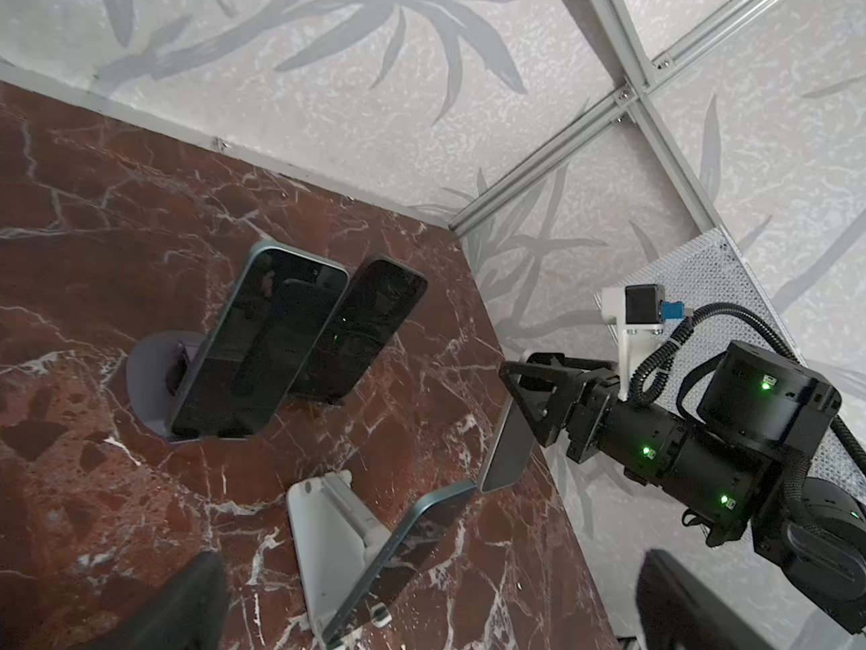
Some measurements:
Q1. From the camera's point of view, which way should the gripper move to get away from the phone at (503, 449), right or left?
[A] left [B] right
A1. A

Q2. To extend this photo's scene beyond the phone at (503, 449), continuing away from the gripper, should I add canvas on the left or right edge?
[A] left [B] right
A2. B

